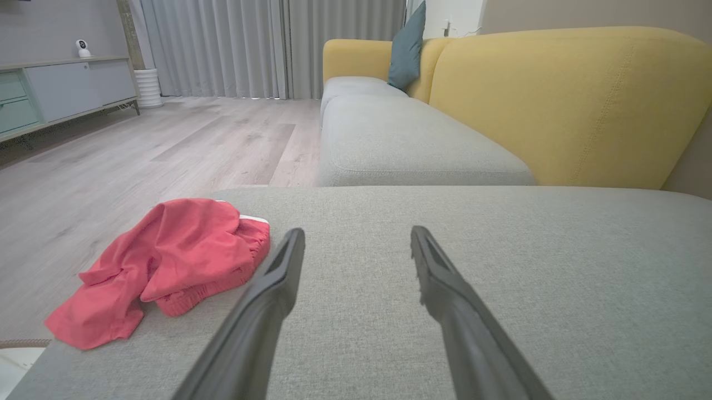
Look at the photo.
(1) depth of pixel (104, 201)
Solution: 112.1 cm
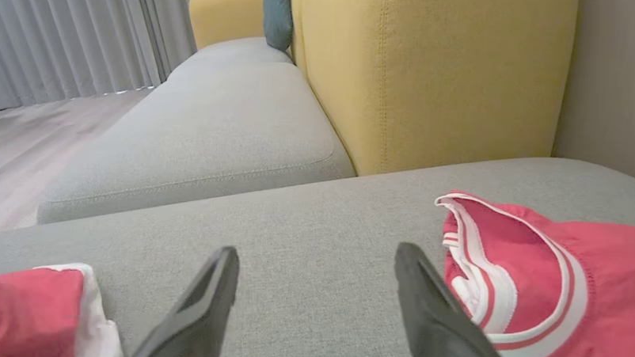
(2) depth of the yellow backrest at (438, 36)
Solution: 55.1 cm
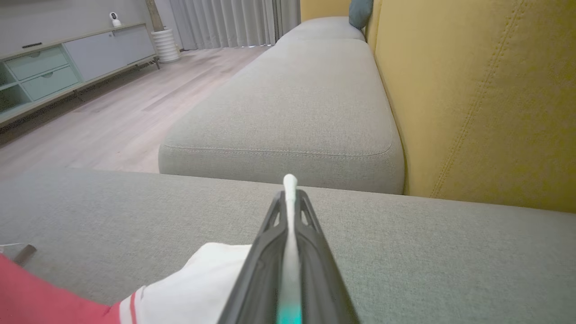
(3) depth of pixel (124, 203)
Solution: 29.9 cm
